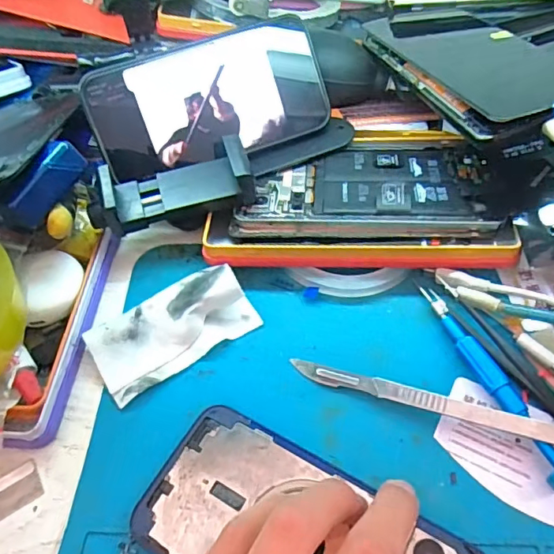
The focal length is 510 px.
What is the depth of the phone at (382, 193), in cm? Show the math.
Opposite edges: (231, 221), (503, 221)
Physical span across the view ≈ 16.6 cm
Span in pixels = 503 - 231 = 272 px
Depth = focal length × physical span / span in pixels = 510 × 16.6 / 272 = 31.1 cm
